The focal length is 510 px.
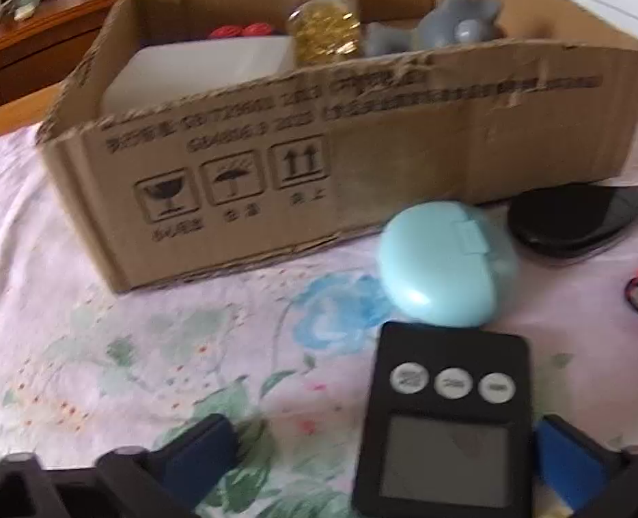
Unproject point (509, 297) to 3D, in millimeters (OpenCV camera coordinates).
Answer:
(66, 13, 167)

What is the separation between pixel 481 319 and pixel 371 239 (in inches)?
2.49

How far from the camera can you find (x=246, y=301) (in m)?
0.191

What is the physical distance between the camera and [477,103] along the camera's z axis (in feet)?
0.577

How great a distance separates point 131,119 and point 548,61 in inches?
5.84

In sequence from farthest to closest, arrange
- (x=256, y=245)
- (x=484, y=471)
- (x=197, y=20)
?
1. (x=197, y=20)
2. (x=256, y=245)
3. (x=484, y=471)

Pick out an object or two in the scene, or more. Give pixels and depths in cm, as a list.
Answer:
- black digital timer (445, 423): 14.0 cm
- cardboard box (350, 142): 17.6 cm

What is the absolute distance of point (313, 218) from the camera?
19.5 centimetres

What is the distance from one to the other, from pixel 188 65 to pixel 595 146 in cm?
19.0

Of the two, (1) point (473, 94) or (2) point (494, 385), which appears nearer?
(2) point (494, 385)

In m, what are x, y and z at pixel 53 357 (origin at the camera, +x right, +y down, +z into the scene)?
(-0.107, 0.037, 0.180)

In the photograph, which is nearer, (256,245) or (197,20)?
(256,245)

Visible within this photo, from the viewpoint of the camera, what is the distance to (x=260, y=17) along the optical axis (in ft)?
1.177

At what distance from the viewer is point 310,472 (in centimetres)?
14.2

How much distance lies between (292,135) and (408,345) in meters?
0.080

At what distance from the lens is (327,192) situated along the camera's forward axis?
0.189 metres

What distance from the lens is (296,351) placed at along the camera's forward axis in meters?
0.173

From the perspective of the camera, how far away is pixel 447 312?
0.163m
